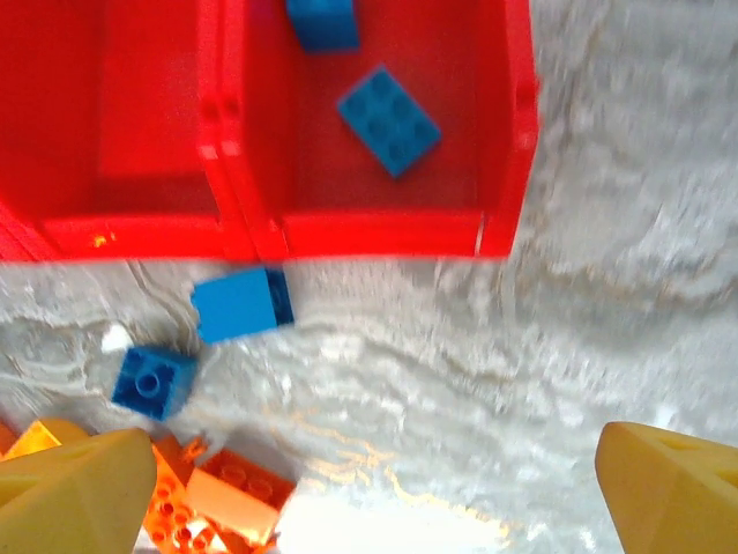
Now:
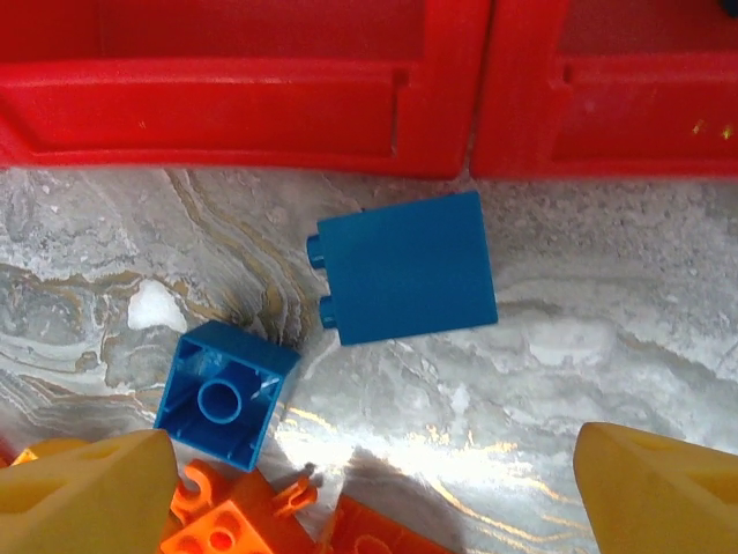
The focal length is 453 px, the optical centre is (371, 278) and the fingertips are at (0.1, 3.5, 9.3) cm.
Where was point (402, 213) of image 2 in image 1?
[230, 280]
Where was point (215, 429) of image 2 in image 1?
[144, 401]
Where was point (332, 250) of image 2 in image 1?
[201, 301]
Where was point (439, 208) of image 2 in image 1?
[245, 278]
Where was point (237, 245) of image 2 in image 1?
[164, 302]
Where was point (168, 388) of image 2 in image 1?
[118, 379]
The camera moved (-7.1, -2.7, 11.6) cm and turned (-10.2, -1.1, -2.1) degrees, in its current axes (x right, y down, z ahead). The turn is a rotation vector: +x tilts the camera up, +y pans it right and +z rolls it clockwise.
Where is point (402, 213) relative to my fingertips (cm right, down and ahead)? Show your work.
Match in image 1: (230, 280)
Lens distortion: small
Corrected for the turn = (230, 280) rotated by (10.2, 1.1, 2.1) degrees = (239, 194)
Parallax in x = 239 - 402 = -163 px
Pixels from centre = 239 - 371 = -132 px
Depth = (focal length * move right - pixels from centre * move ahead) / parallax = (453 * (-7.1) - (-132) * 11.6) / (-163) = (-3216.3 - (-1531.2)) / (-163) = -1685.1 / (-163) = 10.3 cm
Right of the camera = (x - centre x) * depth / focal length = (402 - 371) * 10.3 / 453 = 0.7 cm
Down from the camera = (y - centre y) * depth / focal length = (213 - 278) * 10.3 / 453 = -1.5 cm
From the fingertips = (right, down, depth) - fingertips = (0.7, -1.5, 10.3) - (0.1, 3.5, 9.3) = (0.6, -5.0, 1.0) cm
If I closed now, would that point be between the fingertips? no
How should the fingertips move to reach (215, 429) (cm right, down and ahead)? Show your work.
Match in image 1: (144, 401)
Lens distortion: small
Corrected for the turn = (144, 401) rotated by (10.2, 1.1, 2.1) degrees = (159, 309)
Parallax in y = 309 - 429 = -120 px
Pixels from centre = 309 - 278 = 31 px
Depth = (focal length * move down - pixels from centre * move ahead) / parallax = (453 * (-2.7) - 31 * 11.6) / (-120) = (-1223.1 - 359.6) / (-120) = -1582.7 / (-120) = 13.2 cm
Right of the camera = (x - centre x) * depth / focal length = (215 - 371) * 13.2 / 453 = -4.5 cm
Down from the camera = (y - centre y) * depth / focal length = (429 - 278) * 13.2 / 453 = 4.4 cm
From the fingertips = (right, down, depth) - fingertips = (-4.5, 4.4, 13.2) - (0.1, 3.5, 9.3) = (-4.6, 0.9, 3.9) cm
If I closed now, would that point be between the fingertips? no
